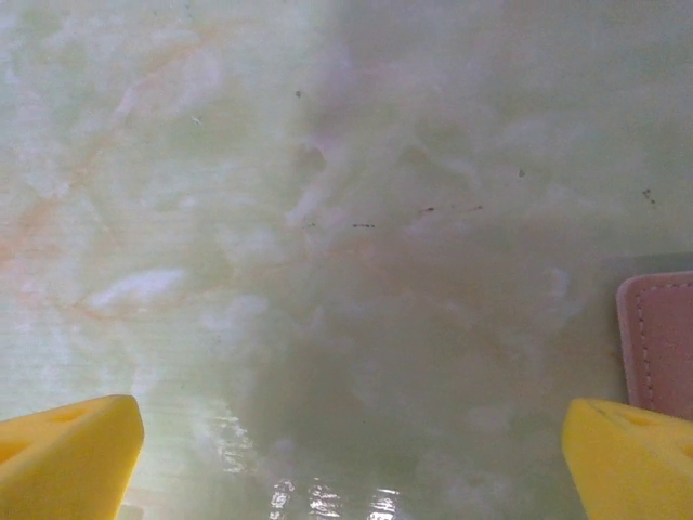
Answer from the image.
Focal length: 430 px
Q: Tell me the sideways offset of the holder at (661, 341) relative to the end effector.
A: right: 2.8 inches
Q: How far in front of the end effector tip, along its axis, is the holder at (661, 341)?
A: 0.3 inches
